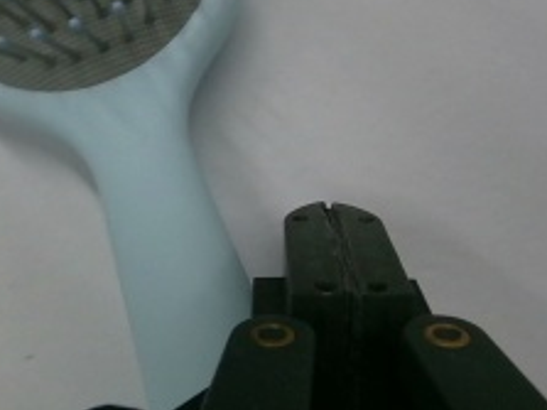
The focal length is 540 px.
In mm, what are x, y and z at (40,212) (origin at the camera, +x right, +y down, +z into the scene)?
(-53, 2, 123)

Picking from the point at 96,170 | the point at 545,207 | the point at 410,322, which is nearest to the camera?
the point at 410,322

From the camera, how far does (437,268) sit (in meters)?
0.12

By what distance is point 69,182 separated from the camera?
0.12 metres

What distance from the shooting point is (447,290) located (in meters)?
0.12

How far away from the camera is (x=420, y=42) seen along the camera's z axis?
134 millimetres

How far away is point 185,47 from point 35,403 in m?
0.08

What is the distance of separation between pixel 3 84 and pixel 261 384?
0.260ft

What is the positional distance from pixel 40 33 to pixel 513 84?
0.351 ft

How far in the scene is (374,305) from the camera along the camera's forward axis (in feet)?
0.25

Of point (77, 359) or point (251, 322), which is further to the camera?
point (77, 359)

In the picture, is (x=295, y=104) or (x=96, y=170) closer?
(x=96, y=170)

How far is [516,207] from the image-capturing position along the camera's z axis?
0.396 ft

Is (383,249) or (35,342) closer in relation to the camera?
(383,249)

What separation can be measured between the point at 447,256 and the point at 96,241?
0.08m

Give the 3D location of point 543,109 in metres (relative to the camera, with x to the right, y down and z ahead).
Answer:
(0.065, -0.023, 0.128)

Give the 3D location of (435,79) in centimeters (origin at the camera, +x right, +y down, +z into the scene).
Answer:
(4.0, -3.1, 13.1)

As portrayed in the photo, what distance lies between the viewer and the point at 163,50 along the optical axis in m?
0.11

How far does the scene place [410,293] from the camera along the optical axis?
0.249ft

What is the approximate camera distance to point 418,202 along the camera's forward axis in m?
0.12

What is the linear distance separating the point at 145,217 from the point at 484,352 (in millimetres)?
59

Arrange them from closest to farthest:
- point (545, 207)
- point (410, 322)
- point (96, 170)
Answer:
point (410, 322) < point (96, 170) < point (545, 207)
